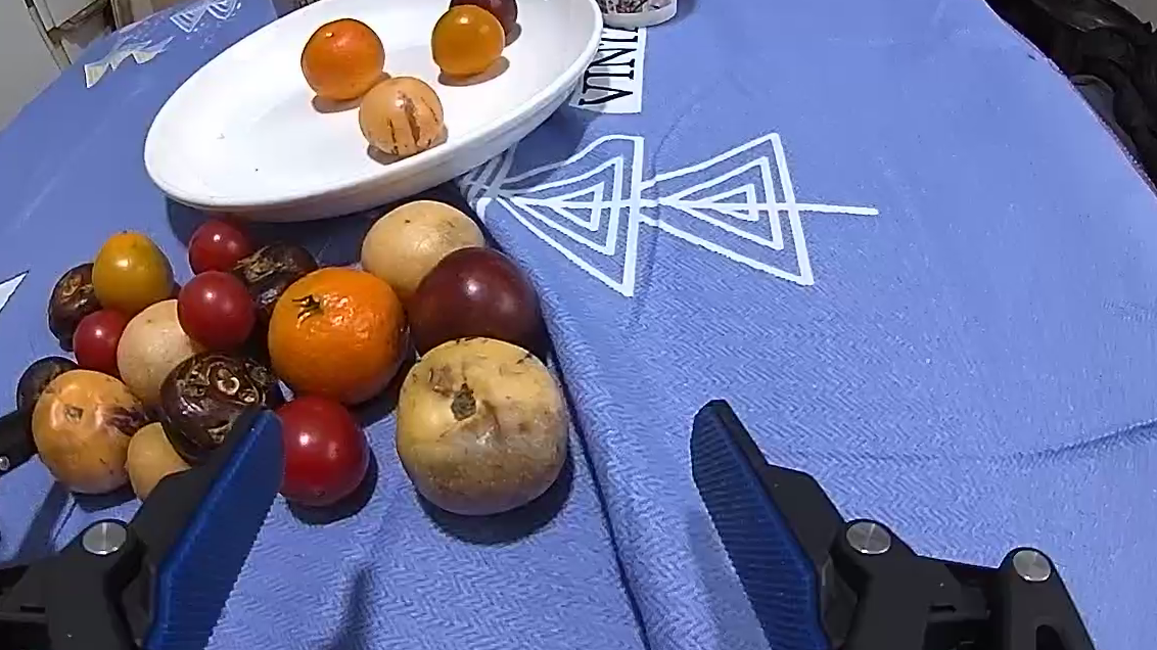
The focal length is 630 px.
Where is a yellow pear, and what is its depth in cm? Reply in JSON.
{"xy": [481, 424], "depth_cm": 14.4}
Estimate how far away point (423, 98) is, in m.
0.27
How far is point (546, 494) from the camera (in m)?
0.16
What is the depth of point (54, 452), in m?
0.17
